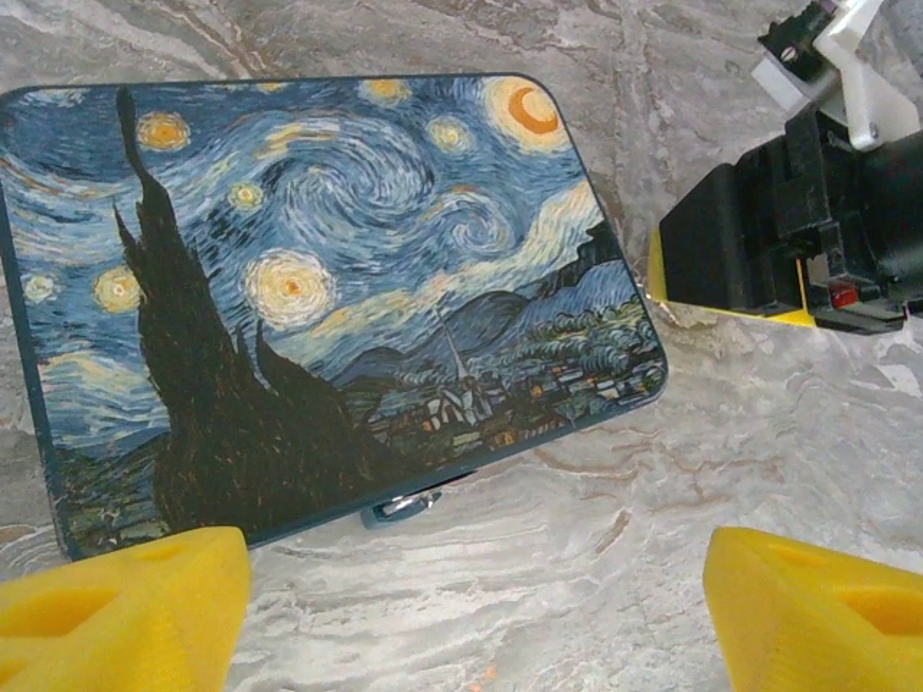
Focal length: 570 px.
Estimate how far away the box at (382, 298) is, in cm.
16.0
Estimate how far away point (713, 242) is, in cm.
22.3
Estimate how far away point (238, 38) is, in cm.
25.8
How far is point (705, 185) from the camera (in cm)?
22.7
